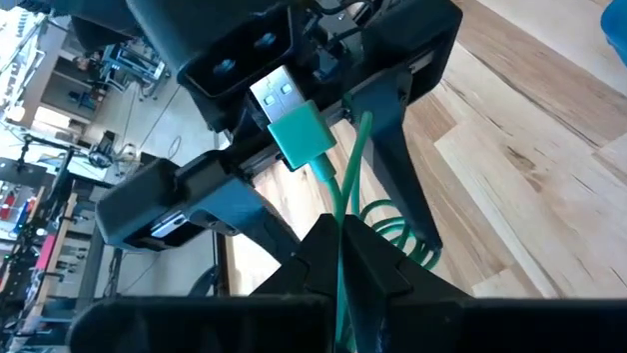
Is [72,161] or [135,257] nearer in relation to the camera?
[135,257]

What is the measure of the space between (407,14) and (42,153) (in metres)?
4.513

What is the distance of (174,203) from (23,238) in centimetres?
378.1

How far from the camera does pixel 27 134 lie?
348.9cm

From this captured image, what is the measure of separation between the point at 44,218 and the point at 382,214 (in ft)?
12.436

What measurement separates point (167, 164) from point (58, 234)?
11.513 feet

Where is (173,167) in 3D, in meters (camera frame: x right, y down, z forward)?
(-0.063, -0.004, 0.146)

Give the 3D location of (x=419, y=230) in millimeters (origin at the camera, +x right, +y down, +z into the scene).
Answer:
(45, 23, 136)

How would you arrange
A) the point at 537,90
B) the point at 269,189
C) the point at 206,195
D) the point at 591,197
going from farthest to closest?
the point at 269,189 → the point at 537,90 → the point at 591,197 → the point at 206,195

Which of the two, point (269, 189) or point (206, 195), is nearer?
point (206, 195)

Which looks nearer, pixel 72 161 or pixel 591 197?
pixel 591 197

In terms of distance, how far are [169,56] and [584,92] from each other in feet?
1.020

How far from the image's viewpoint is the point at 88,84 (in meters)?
4.667

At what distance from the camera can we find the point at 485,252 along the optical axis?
27.6 cm

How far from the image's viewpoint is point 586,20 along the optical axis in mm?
278

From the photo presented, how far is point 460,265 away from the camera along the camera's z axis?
0.944 feet

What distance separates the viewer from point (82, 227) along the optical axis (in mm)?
3052

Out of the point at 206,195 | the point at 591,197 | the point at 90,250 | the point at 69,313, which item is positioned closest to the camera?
the point at 206,195

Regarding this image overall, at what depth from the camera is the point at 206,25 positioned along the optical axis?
105 mm

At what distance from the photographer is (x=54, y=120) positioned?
418.3cm

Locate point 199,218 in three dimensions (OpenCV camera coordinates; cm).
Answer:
(-4.9, 1.8, 13.9)

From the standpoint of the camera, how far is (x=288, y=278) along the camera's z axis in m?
0.064

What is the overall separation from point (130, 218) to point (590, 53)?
1.166 feet
